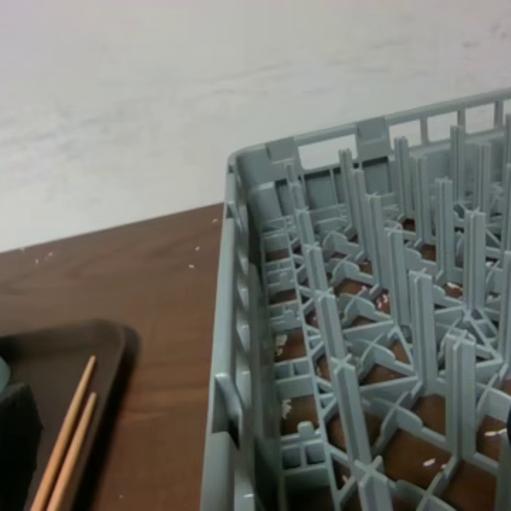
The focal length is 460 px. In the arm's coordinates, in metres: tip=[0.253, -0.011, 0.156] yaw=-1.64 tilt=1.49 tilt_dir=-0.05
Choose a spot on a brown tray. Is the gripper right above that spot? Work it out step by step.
Brown tray: at (47, 354)
Spot straight below the gripper: below the picture
Offset right in the picture: about -0.243 m
Offset up in the picture: about 0.243 m
Picture right, in the arm's axes = (cos(yaw), sin(yaw)) = (cos(-1.64), sin(-1.64)) = (-0.069, -0.998)
Picture up, in the arm's axes = (-sin(yaw), cos(yaw)) = (0.998, -0.069)
Move = offset right * picture right + offset up * picture up = -0.243 * (-0.069, -0.998) + 0.243 * (0.998, -0.069) = (0.259, 0.226) m
New position = tip + move = (0.253, -0.011) + (0.259, 0.226) = (0.512, 0.215) m
Distance to move = sqrt(0.259^2 + 0.226^2) = 0.344 m
Lined up (within 0.02 m)? 0.344 >= 0.02, so no
